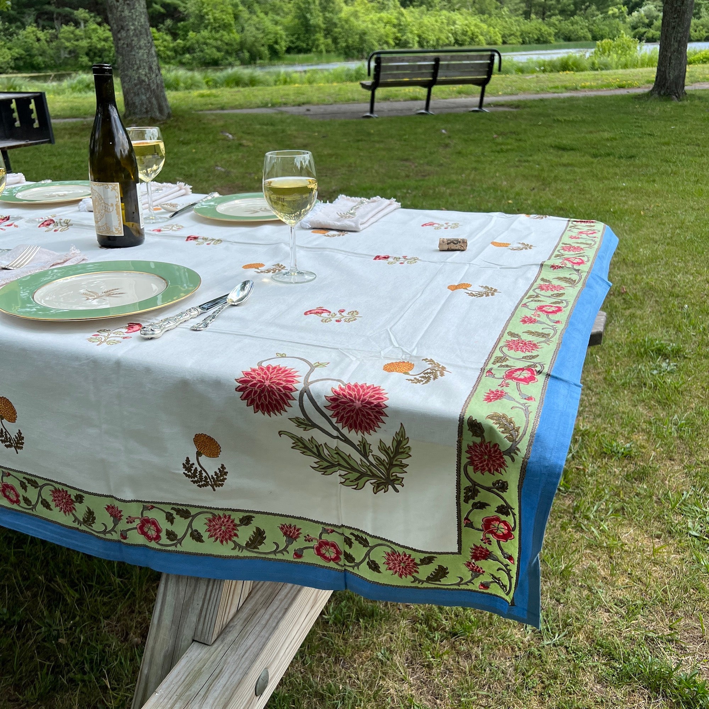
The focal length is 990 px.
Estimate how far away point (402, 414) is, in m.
1.094
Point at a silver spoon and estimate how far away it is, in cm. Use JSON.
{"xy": [229, 301], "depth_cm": 131.2}
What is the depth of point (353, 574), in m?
1.189
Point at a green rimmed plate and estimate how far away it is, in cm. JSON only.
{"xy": [237, 208], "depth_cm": 179.2}
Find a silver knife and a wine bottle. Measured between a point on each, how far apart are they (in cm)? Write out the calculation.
Silver knife: at (179, 318), depth ≈ 125.6 cm
Wine bottle: at (112, 170), depth ≈ 160.4 cm
Difference across the image ≈ 30.5 cm
Depth difference = 160.4 - 125.6 = 34.8 cm
Straight-line distance = √(difference across the image² + depth difference²) = √(30.5² + 34.8²) = 46.3 cm
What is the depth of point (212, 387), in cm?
115.4
